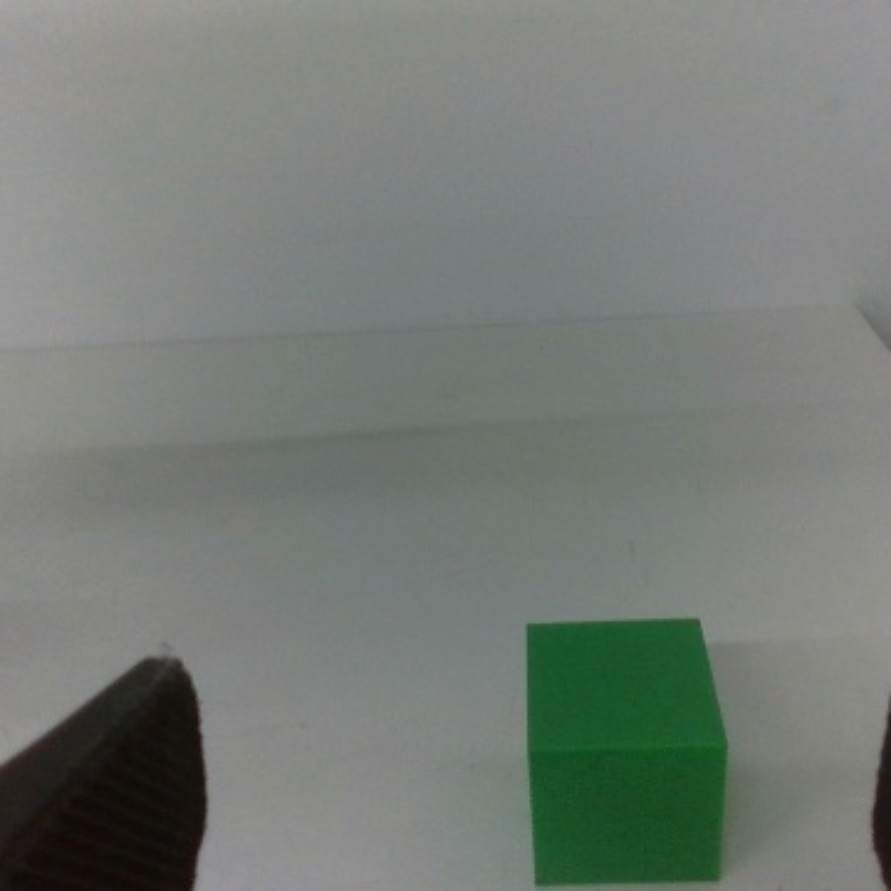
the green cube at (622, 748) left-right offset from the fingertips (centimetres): right 2.9
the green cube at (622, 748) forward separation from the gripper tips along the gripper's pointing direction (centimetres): 14.1
